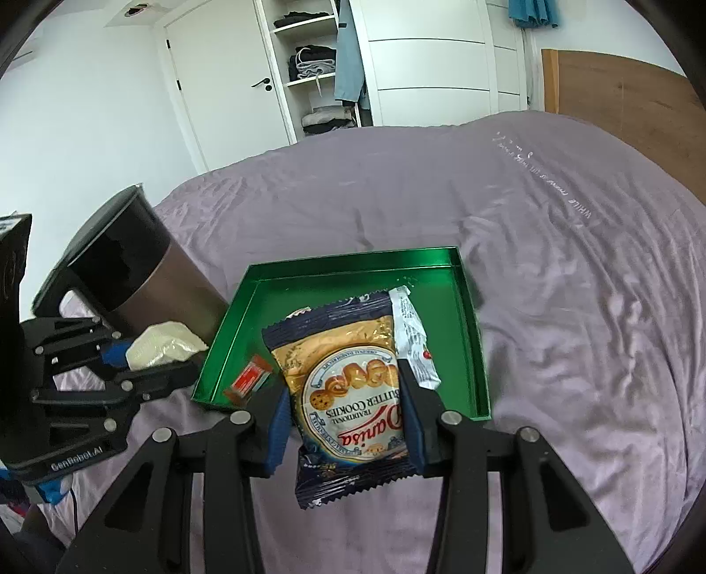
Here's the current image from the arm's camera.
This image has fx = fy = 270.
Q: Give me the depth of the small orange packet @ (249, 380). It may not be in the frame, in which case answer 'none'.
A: 276 mm
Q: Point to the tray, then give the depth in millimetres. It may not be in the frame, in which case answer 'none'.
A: (353, 265), 367 mm
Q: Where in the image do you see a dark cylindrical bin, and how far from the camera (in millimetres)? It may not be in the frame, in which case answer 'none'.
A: (146, 283), 221 mm
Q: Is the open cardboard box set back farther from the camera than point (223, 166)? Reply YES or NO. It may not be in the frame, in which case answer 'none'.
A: none
